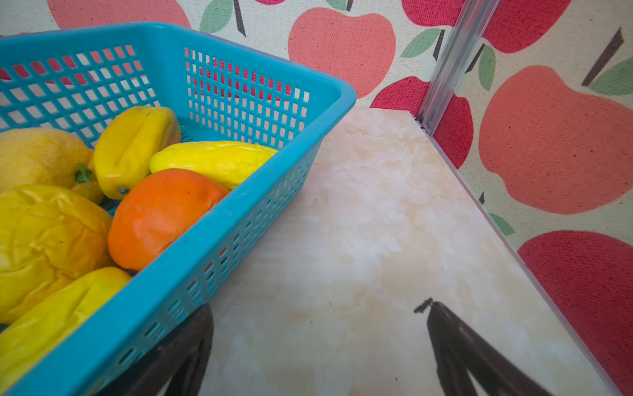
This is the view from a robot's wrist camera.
Along the gripper's pointing direction, how far is the fingertip plane from the yellow elongated fruit at column 143, row 129? About 13.5 centimetres
At what distance from the camera does the basket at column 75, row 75 appear? About 20.3 centimetres
Shift needed to aim at the basket, excluding any forward motion? 22.1 centimetres to the left and 8.3 centimetres up
up/down in my cam frame to face the yellow elongated fruit at column 143, row 129 Up
For alignment with the yellow elongated fruit at column 143, row 129, would you move the gripper left or right? Left
